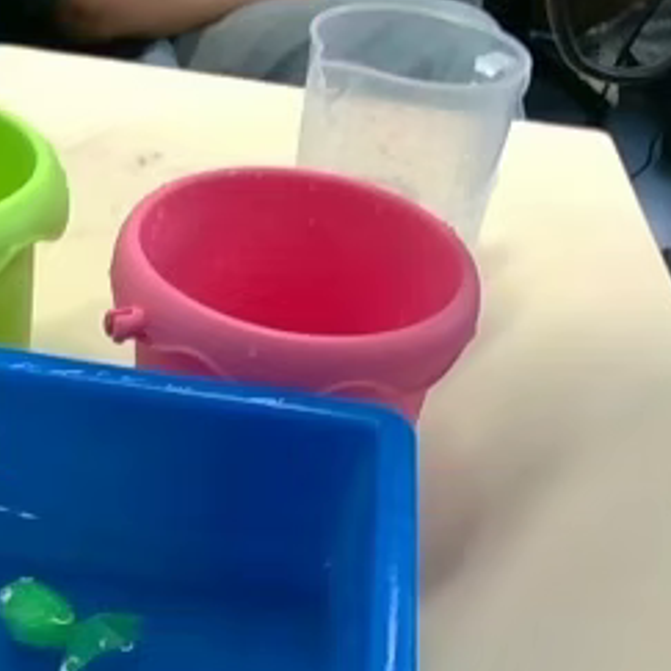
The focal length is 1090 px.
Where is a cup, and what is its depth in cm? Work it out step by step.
Pixel: (410, 98)
Edges: (307, 68), (505, 137)
Size in the image = √((505 − 307)² + (137 − 68)²) = 210 px
Physical size ≈ 8.3 cm
Distance from the camera = focal length × physical size / size in the image = 1090 × 8.3 / 210 = 43.1 cm
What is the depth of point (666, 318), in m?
0.512
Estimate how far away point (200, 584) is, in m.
0.316
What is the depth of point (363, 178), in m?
0.431
